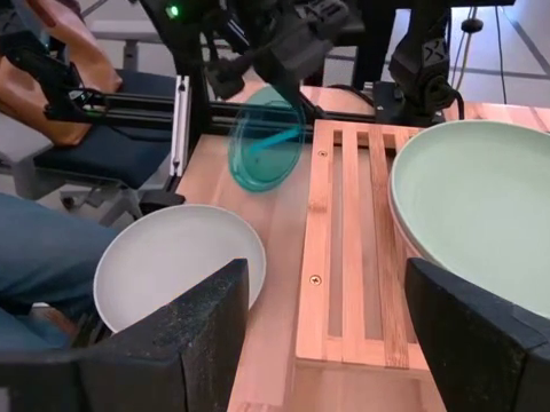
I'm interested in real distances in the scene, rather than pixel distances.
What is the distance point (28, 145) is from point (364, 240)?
0.852m

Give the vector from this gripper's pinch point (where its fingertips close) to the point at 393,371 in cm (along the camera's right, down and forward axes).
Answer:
(5.8, 8.5, 11.9)

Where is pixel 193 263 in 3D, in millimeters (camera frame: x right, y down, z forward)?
(-101, 73, 471)

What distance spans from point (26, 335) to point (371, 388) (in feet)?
1.631

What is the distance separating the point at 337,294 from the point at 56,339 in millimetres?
500

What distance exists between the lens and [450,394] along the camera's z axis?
0.080m

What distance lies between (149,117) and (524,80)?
2.651 m

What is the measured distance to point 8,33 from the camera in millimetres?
559

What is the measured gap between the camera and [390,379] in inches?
14.69

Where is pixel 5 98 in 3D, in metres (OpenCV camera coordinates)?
(-0.604, -0.241, 0.863)

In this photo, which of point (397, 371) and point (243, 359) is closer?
point (397, 371)

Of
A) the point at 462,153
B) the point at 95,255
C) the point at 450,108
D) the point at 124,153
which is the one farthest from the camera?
the point at 124,153

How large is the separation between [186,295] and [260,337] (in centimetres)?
35.1

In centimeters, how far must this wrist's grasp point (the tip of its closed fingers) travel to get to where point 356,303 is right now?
15.7

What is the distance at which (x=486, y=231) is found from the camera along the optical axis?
26.0cm

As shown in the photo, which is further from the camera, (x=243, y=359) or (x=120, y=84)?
(x=120, y=84)

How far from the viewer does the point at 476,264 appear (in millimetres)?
235

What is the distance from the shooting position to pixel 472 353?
2.80 inches

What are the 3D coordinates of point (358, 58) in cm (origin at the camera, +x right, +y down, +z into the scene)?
(20.2, -35.5, 88.6)

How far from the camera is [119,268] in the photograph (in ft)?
1.482

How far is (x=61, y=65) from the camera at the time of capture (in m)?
0.609

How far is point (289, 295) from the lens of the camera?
0.443 meters

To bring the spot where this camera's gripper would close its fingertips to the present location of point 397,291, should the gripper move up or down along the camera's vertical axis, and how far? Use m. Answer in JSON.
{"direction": "down", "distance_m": 0.042}

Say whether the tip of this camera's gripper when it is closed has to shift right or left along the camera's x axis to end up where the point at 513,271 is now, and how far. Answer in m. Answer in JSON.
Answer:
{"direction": "right", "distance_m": 0.137}

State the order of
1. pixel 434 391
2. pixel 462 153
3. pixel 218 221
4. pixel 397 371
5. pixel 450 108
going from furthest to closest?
pixel 450 108
pixel 218 221
pixel 434 391
pixel 462 153
pixel 397 371

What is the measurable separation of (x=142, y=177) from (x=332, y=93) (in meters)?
0.582

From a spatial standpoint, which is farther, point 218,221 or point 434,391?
point 218,221
